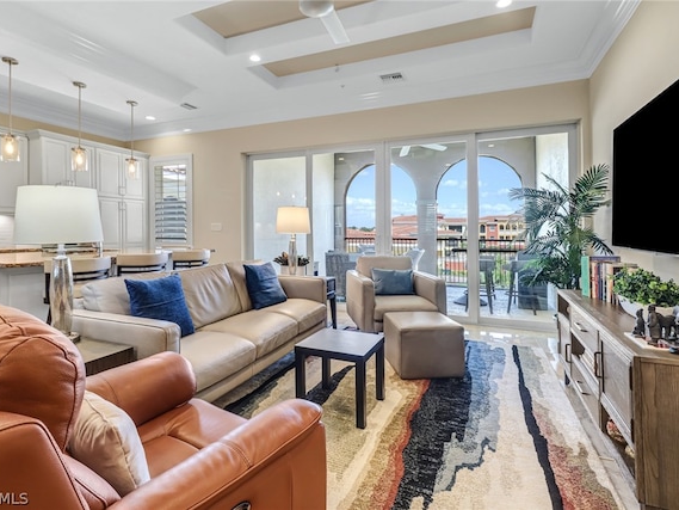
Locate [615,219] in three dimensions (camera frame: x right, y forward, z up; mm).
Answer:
(2025, 2801, 264)

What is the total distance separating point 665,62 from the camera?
2.38 m

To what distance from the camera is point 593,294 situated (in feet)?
8.41

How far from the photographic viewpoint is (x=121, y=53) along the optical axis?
3.72 meters

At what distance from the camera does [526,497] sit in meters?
1.62

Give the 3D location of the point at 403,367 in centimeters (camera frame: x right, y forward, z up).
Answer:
(48, 282, -85)

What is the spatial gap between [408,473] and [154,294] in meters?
1.76

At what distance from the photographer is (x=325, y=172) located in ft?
17.7

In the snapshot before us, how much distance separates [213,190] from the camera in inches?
228

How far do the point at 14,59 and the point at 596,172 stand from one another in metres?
5.56

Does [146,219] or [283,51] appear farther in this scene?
[146,219]

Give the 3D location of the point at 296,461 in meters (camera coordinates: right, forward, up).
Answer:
(-0.12, 1.06, -0.59)

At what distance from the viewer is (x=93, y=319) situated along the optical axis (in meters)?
2.00

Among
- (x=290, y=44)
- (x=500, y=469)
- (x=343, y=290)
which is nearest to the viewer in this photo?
(x=500, y=469)

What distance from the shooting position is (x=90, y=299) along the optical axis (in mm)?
2183

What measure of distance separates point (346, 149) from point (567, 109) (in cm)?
261

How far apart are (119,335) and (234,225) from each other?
3.90 m

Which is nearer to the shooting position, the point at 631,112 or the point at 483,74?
the point at 631,112

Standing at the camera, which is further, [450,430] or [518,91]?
[518,91]

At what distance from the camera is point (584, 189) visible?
3315 mm

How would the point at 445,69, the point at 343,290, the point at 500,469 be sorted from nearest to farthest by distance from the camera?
the point at 500,469, the point at 445,69, the point at 343,290

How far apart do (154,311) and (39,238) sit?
80 cm

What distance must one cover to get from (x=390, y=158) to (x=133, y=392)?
14.1 feet
